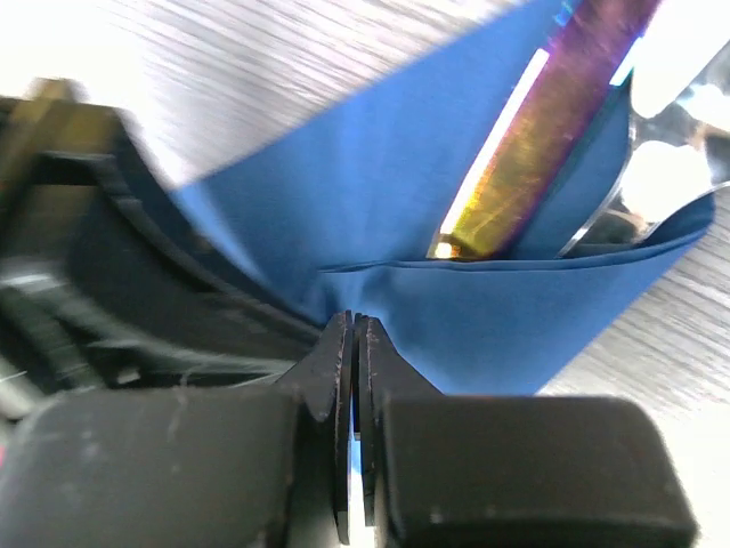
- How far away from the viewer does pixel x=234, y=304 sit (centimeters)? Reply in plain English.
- The camera is 13.6 centimeters from pixel x=234, y=304.
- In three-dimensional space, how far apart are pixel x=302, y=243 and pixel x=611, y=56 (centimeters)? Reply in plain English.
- About 11.3 centimeters.
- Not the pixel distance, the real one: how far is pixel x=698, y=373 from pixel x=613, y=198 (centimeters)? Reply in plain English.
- I get 5.1 centimeters.
